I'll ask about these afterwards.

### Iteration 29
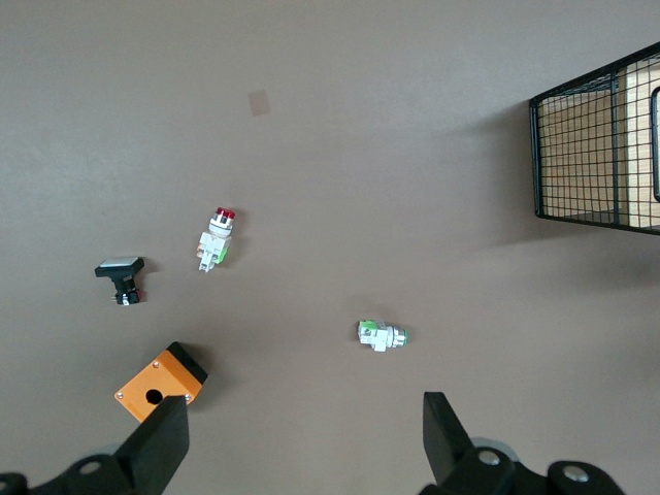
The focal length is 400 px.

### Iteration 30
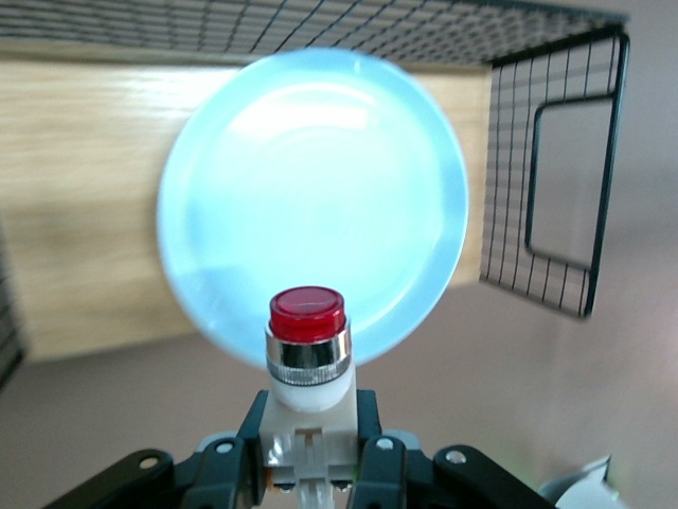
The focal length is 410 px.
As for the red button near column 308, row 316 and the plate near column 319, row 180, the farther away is the plate.
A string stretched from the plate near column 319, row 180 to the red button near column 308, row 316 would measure 15.0cm.
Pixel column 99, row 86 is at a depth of 19.8cm.
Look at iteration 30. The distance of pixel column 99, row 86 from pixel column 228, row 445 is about 18.1cm.
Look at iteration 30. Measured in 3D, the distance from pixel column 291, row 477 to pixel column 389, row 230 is 18.0cm.
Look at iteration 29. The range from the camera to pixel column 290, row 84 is 50.5cm.
